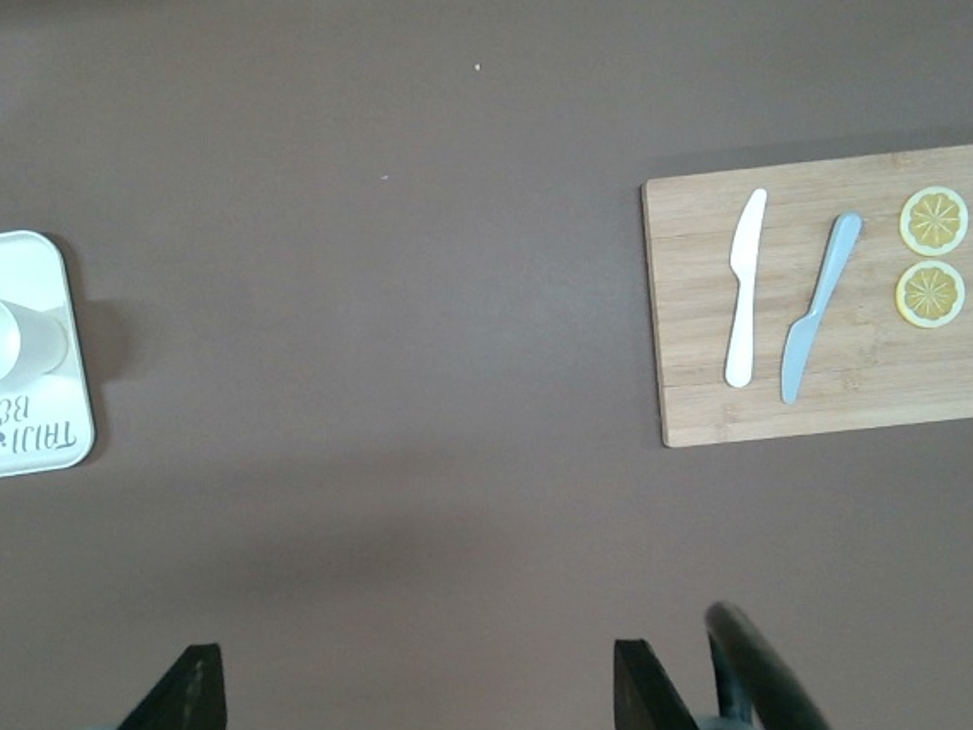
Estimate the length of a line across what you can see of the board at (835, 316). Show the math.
Real size ≈ 23.7 cm
Edge pixels: (820, 161), (847, 429)
Size in the image = √((847 − 820)² + (429 − 161)²) = 269 px
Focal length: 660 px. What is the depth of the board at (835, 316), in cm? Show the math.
Distance from the camera = focal length × real size ÷ size in the image = 660 × 23.7 ÷ 269 = 58.1 cm
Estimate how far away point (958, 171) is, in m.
0.569
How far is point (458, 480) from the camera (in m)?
0.612
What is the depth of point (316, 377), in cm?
60.9
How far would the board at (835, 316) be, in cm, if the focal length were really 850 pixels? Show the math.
Distance from the camera = focal length × real size ÷ size in the image = 850 × 23.7 ÷ 269 = 74.9 cm
